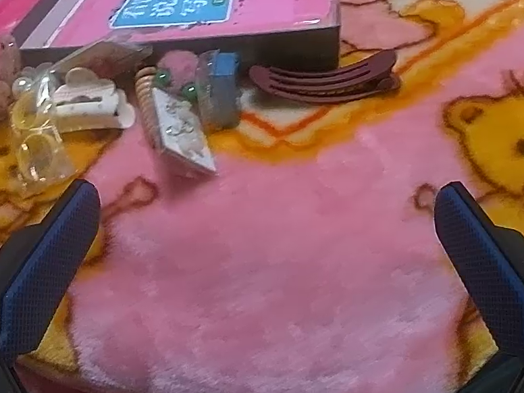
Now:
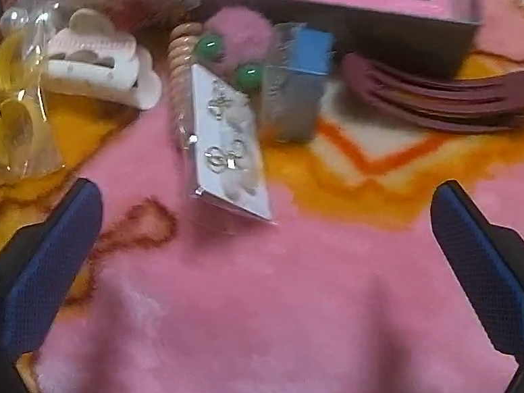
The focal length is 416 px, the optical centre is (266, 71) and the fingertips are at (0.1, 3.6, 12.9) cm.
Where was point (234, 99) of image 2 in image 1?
[182, 105]
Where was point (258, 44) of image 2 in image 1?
[192, 69]
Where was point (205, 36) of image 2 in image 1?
[158, 72]
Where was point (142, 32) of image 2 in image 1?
[117, 77]
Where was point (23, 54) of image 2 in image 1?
[37, 104]
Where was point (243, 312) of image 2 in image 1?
[210, 233]
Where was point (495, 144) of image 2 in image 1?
[370, 103]
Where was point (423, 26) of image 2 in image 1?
[304, 36]
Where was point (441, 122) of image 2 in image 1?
[327, 97]
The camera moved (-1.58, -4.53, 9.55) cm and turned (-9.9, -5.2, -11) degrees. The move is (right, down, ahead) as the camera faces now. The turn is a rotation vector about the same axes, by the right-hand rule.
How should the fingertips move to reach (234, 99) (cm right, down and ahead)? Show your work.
Same point in image 1: (182, 105)
Lens distortion: small
Corrected for the turn = (182, 105) rotated by (9.9, 5.2, 11) degrees = (222, 20)
Shift in y = 20 - 99 = -79 px
Pixels from centre = 20 - 71 = -51 px
Depth = (focal length * move down - pixels from centre * move ahead) / shift = (416 * (-4.53) - (-51) * 9.55) / (-79) = (-1884.48 - (-487.05)) / (-79) = -1397.43 / (-79) = 17.7 cm
Right of the camera = (x - centre x) * depth / focal length = (234 - 266) * 17.7 / 416 = -1.4 cm
Down from the camera = (y - centre y) * depth / focal length = (99 - 71) * 17.7 / 416 = 1.2 cm
Offset = (right, down, depth) - fingertips = (-1.4, 1.2, 17.7) - (0.1, 3.6, 12.9) = (-1.5, -2.4, 4.8) cm
Would the fingertips close on that exact spot? no
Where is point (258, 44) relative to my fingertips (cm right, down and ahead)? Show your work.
Same point in image 1: (192, 69)
Lens distortion: small
Corrected for the turn = (192, 69) rotated by (9.9, 5.2, 11) degrees = (238, -13)
Shift in y = -13 - 44 = -57 px
Pixels from centre = -13 - 71 = -84 px
Depth = (focal length * move down - pixels from centre * move ahead) / shift = (416 * (-4.53) - (-84) * 9.55) / (-57) = (-1884.48 - (-802.2)) / (-57) = -1082.28 / (-57) = 19.0 cm
Right of the camera = (x - centre x) * depth / focal length = (258 - 266) * 19.0 / 416 = -0.4 cm
Down from the camera = (y - centre y) * depth / focal length = (44 - 71) * 19.0 / 416 = -1.2 cm
Offset = (right, down, depth) - fingertips = (-0.4, -1.2, 19.0) - (0.1, 3.6, 12.9) = (-0.5, -4.8, 6.1) cm
Would the fingertips close on that exact spot? no
